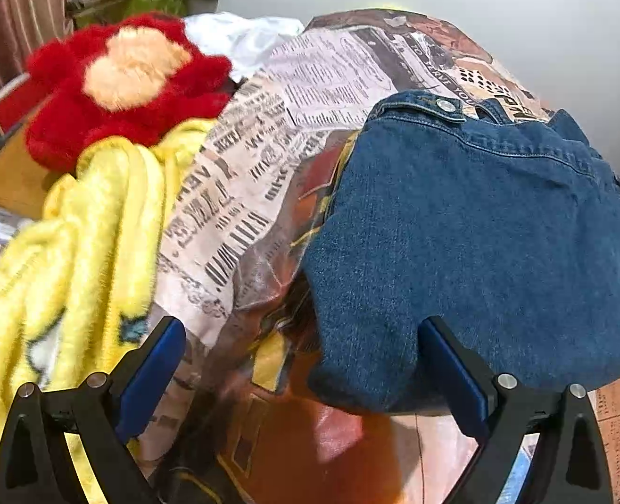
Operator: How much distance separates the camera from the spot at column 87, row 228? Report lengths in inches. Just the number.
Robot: 4.6
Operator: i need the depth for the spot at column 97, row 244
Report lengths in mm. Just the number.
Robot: 115
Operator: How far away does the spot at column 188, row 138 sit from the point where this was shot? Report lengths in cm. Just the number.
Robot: 26.3
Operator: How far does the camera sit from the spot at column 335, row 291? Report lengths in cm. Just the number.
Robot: 12.8
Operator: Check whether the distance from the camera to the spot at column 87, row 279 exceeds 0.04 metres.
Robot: yep
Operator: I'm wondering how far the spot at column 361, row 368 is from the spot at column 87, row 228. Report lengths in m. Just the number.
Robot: 0.147
